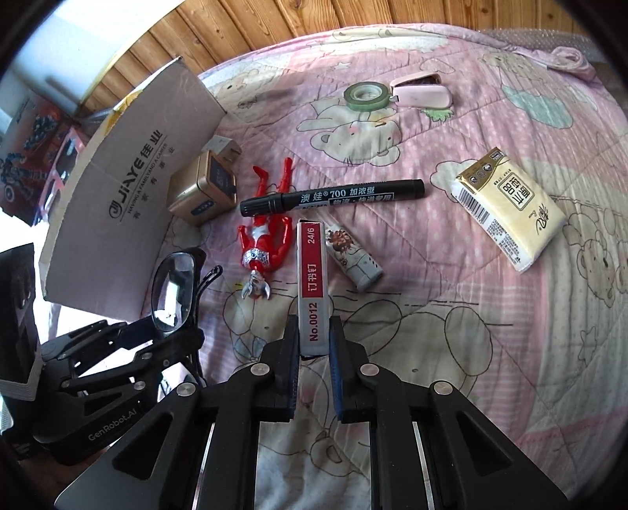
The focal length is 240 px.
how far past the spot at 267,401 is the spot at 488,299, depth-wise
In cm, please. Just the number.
5.2

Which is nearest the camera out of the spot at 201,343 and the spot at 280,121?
spot at 201,343

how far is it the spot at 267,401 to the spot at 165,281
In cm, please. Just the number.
13.8

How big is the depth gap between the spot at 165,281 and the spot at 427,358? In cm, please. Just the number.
3.9

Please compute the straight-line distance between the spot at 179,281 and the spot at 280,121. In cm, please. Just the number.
19.8

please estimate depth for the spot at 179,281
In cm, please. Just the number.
15.5

